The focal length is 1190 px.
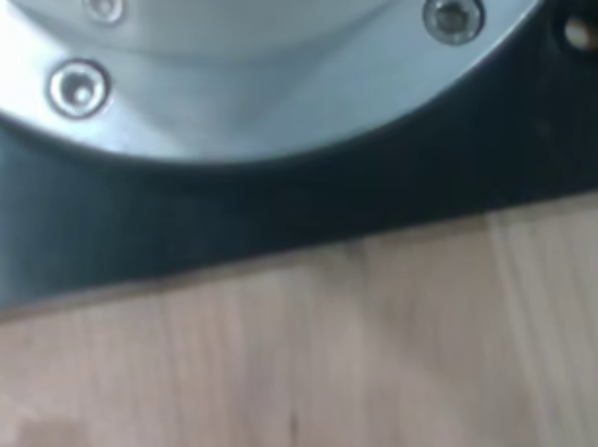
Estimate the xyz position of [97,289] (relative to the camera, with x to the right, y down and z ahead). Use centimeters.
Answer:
(-2.9, 1.0, 17.3)

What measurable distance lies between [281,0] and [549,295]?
0.203 ft

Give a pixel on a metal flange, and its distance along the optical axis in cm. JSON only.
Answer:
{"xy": [230, 32], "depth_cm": 15.6}

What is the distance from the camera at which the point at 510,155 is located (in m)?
0.175

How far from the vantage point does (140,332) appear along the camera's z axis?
0.177 meters

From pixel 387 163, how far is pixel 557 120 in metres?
0.026

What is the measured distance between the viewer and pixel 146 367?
0.579 feet

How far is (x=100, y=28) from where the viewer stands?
160 millimetres

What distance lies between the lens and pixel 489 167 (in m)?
0.175

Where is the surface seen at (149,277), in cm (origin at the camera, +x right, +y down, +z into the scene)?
(-2.2, 0.8, 17.4)

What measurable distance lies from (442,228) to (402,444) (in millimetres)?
32

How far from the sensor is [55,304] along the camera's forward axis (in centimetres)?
17.8

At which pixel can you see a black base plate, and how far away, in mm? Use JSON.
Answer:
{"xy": [249, 210], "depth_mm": 175}

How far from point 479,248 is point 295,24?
0.045 m

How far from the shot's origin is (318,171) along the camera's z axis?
175mm

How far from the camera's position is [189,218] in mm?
174
